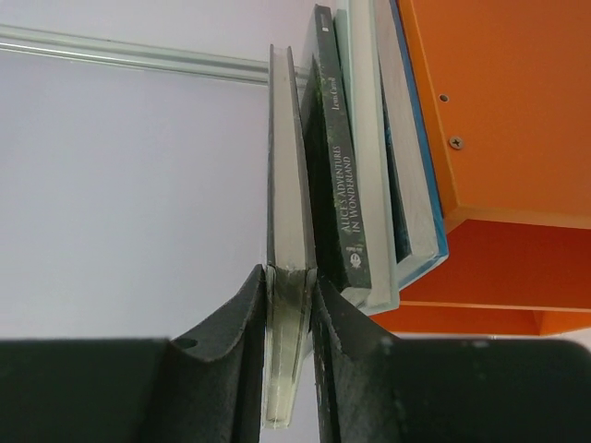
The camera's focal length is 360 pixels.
What is the true 3D distance from the spot at pixel [225, 23] to the spot at pixel [121, 169]? Give it in inches. Tell me briefly.
About 11.4 inches.
Estimate how far from the lens the spot at pixel [158, 272] is. Give it in inches. Tell me briefly.
Somewhere near 23.8 inches.
Please report the distance between the lens and the spot at pixel [74, 77]. Give it in inches. Tell me briefly.
Maybe 23.5 inches.
